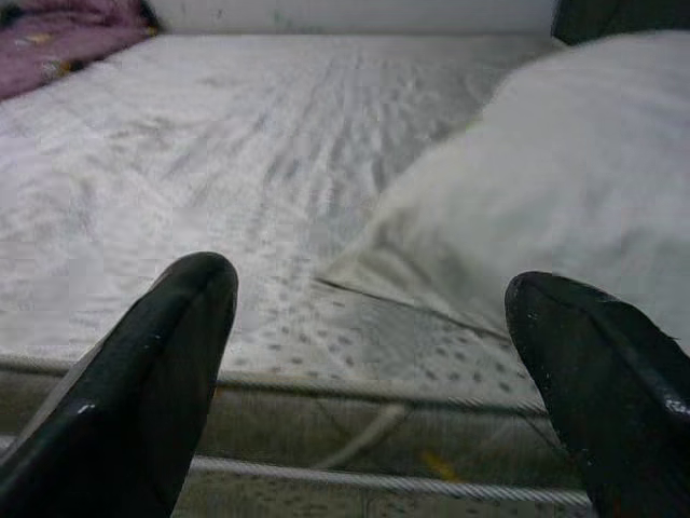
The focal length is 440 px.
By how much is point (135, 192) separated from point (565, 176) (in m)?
0.50

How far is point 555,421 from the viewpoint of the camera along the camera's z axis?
0.08 meters

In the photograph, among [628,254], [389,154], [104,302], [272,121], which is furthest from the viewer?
[272,121]

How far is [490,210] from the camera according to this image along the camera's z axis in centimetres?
31.8

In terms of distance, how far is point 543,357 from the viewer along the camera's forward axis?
0.09 metres

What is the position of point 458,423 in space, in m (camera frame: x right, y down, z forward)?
(0.079, 0.117, 0.310)

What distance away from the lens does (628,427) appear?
64 millimetres

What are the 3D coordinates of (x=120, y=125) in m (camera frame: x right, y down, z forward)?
(-0.400, -0.235, 0.773)

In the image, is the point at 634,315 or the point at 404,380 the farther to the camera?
the point at 404,380

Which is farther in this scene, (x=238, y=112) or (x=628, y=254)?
(x=238, y=112)

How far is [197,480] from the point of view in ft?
1.16

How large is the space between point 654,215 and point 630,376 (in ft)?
0.82

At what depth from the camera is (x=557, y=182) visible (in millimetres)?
301

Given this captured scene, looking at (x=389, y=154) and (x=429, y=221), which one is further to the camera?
(x=389, y=154)

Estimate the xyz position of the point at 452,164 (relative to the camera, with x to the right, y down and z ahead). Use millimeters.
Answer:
(86, -77, 358)

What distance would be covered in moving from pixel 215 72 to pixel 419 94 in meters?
0.51

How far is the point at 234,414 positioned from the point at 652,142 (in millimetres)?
350

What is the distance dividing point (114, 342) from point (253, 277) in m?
0.36

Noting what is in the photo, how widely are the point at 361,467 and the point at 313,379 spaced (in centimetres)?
7.5

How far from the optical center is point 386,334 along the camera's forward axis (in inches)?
14.26

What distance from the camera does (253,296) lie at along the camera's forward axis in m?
0.40

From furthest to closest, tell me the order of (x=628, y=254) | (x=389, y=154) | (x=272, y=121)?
(x=272, y=121) → (x=389, y=154) → (x=628, y=254)

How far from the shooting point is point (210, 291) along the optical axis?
8.5 cm
